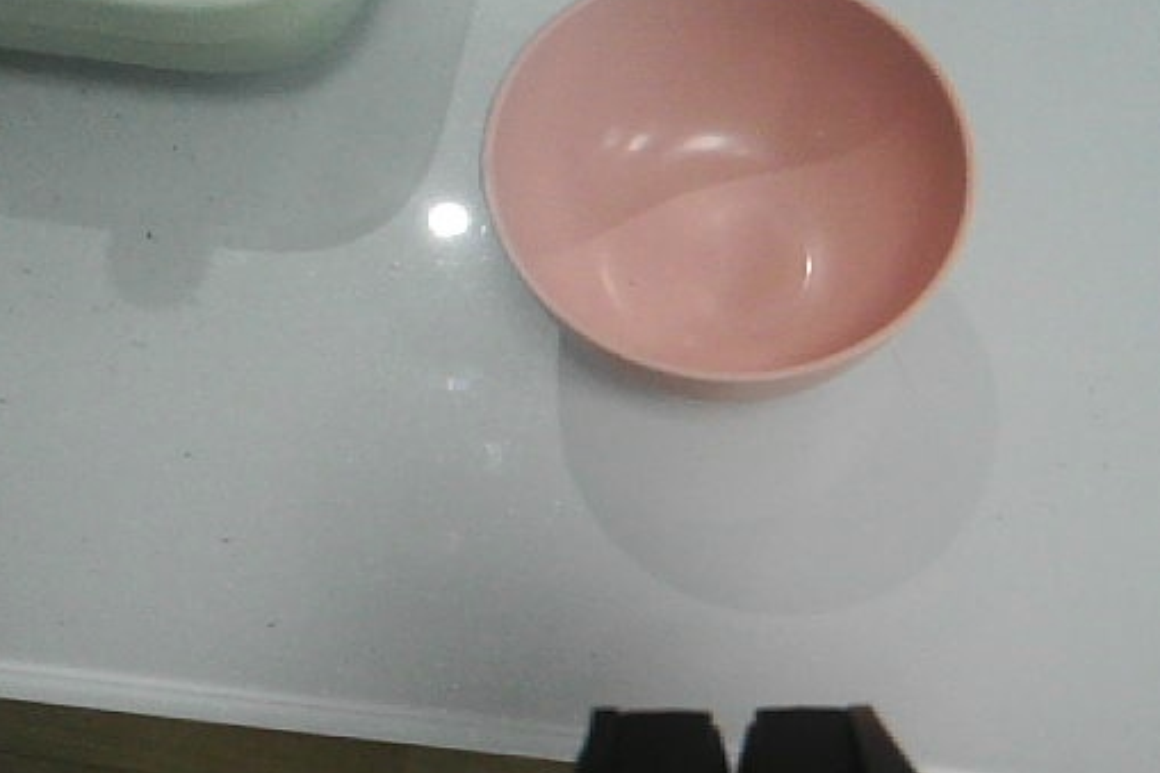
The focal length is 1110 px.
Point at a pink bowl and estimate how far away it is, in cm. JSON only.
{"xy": [728, 165], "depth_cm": 35.6}
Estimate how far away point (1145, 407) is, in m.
0.35
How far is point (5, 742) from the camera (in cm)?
103.0
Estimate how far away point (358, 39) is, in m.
0.38
